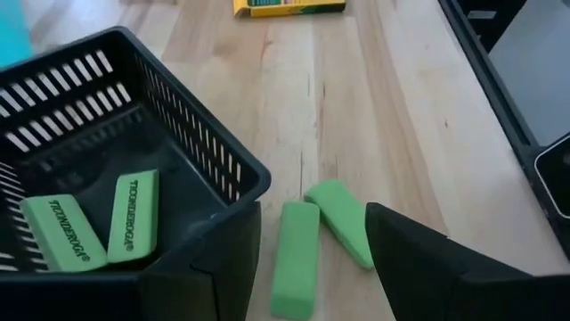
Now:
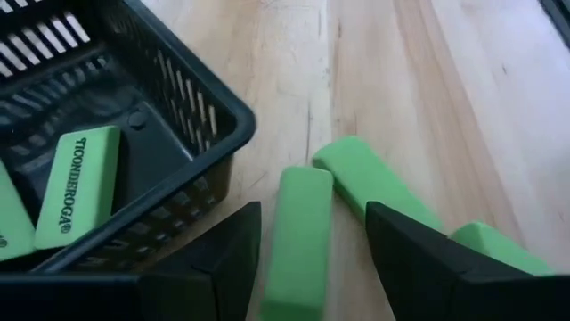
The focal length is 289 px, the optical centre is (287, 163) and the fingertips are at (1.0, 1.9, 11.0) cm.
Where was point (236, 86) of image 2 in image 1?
[246, 140]
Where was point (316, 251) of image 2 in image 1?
[308, 262]
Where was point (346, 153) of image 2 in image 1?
[329, 192]
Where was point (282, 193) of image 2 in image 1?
[283, 221]
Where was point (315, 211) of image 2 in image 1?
[307, 234]
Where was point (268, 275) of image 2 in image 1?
[274, 280]
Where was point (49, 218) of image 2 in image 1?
[116, 240]
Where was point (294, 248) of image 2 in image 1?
[293, 260]
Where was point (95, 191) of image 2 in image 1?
[149, 220]
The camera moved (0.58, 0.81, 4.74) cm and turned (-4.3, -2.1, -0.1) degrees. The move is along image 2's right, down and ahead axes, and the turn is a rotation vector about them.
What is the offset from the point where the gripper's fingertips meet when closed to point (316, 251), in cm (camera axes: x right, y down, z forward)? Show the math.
Same point in image 1: (308, 262)
Lens distortion: small, but there's too little parallax to triangulate reliably
Depth by eye ≈ 10.3 cm
Right of the camera = (x − centre x) × depth / focal length = (316 − 287) × 10.3 / 289 = 1.0 cm
Down from the camera = (y − centre y) × depth / focal length = (251 − 163) × 10.3 / 289 = 3.1 cm
Offset = (right, down, depth) − fingertips = (1.0, 3.1, 10.3) − (1.0, 1.9, 11.0) = (0.0, 1.2, -0.7) cm
Is that point where the fingertips would close? yes
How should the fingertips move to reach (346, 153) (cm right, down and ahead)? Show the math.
Same point in image 1: (329, 192)
Lens distortion: small
Corrected for the turn = (329, 192) rotated by (4.3, 2.1, 0.1) degrees = (340, 170)
Parallax in y = 170 − 153 = 17 px
Pixels from centre = 170 − 163 = 7 px
Depth = (focal length × move down − pixels from centre × move ahead) / parallax = (289 × 0.81 − 7 × 4.74) / 17 = (234.09 − 33.18) / 17 = 200.91 / 17 = 11.8 cm
Right of the camera = (x − centre x) × depth / focal length = (346 − 287) × 11.8 / 289 = 2.4 cm
Down from the camera = (y − centre y) × depth / focal length = (153 − 163) × 11.8 / 289 = -0.4 cm
Offset = (right, down, depth) − fingertips = (2.4, -0.4, 11.8) − (1.0, 1.9, 11.0) = (1.4, -2.3, 0.8) cm
Is that point where the fingertips would close? no
